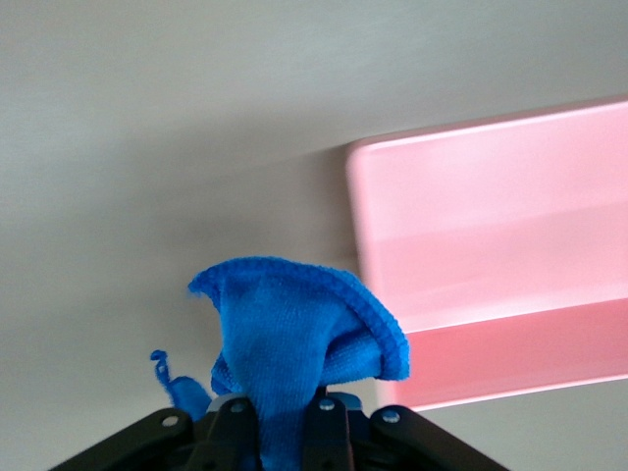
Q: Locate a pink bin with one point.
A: <490, 245>
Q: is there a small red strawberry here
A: No.
